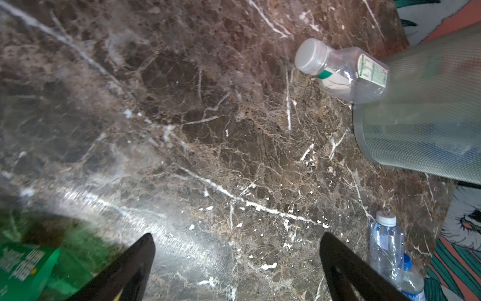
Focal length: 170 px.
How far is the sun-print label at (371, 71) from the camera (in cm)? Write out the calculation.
True span ≈ 3.0 cm
Edges: (368, 80), (376, 62)
Span in the image = √((376 − 368)² + (80 − 62)²) = 20 px
Depth = focal length × true span ÷ span in the image = 170 × 3.0 ÷ 20 = 25.5 cm
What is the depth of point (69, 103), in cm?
15.9
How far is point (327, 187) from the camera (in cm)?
32.1
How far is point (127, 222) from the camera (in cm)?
18.6
